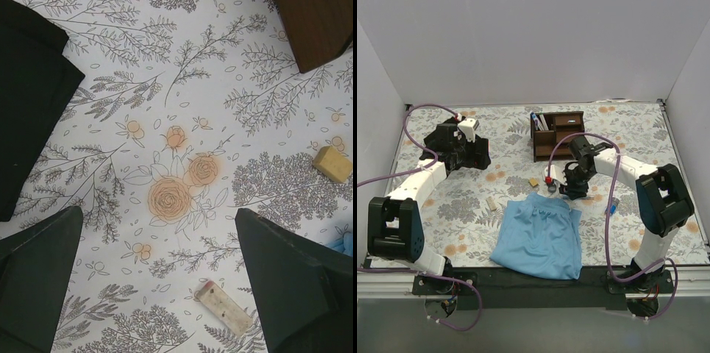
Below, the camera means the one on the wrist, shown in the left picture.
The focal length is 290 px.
Width of the pale block at (x=224, y=307) please. Use cm. -> 2.0cm
So how far away from us is the tan eraser at (x=333, y=162) in this picture in cm? -> 27.1cm
Where along the depth axis is the pale block at (x=224, y=307), counting from the camera in cm? -> 25.7cm
how long is the thing, the pale block at (x=224, y=307)
Use cm. -> 5.7cm
